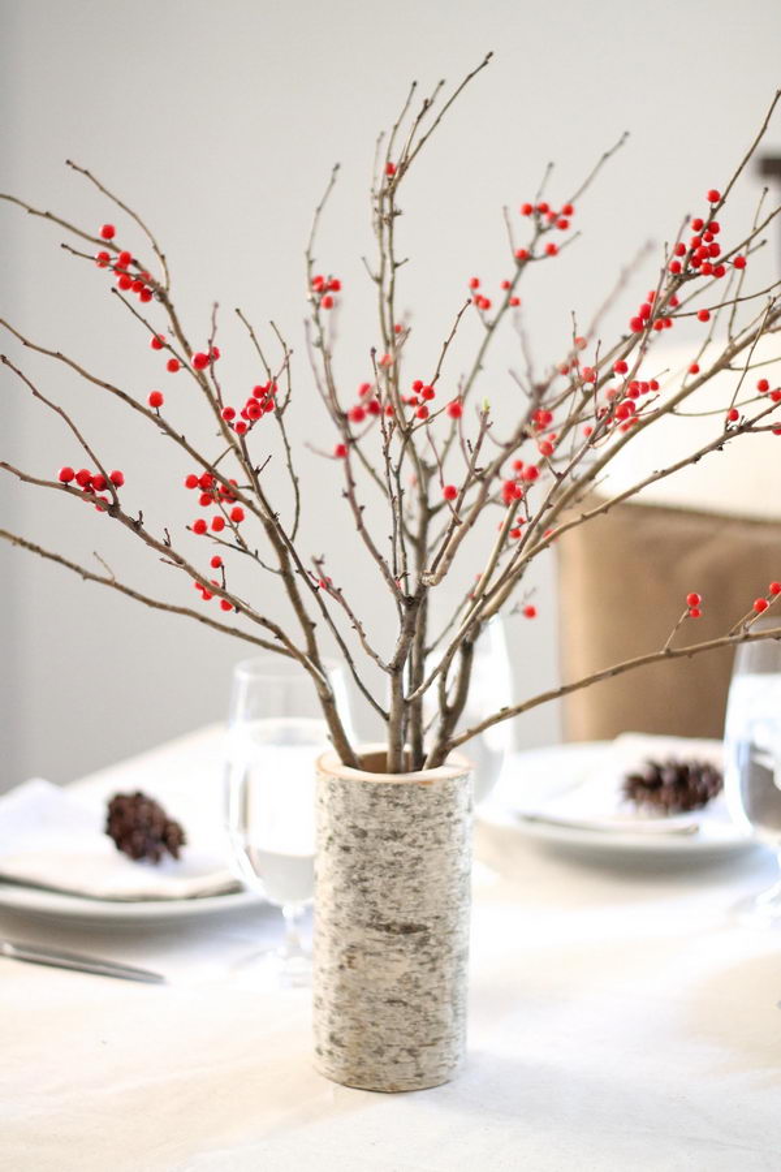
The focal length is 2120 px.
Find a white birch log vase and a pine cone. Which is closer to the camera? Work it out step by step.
White birch log vase: pixel (392, 923), depth ≈ 131.8 cm
Pine cone: pixel (673, 785), depth ≈ 175.3 cm
Depths: 131.8 < 175.3
Closer: white birch log vase
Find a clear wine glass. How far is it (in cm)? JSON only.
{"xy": [277, 797], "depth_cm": 149.4}
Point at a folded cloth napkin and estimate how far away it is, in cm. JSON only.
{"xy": [609, 788], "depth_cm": 176.6}
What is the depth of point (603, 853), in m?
1.673
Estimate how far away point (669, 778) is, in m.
1.758
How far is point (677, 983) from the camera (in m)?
1.479
